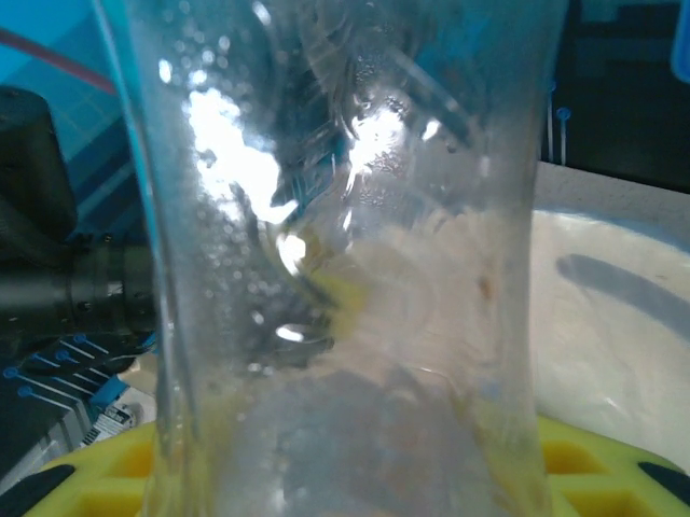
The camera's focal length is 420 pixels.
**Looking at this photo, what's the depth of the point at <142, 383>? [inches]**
roughly 24.0 in

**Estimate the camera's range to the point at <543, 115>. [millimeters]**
roughly 555 mm

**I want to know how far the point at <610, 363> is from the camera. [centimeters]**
roughly 26.8 cm

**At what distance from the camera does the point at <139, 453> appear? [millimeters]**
roughly 69 mm

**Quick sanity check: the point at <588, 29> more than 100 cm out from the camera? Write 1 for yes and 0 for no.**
0

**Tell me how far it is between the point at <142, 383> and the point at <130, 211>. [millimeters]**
roughly 266 mm

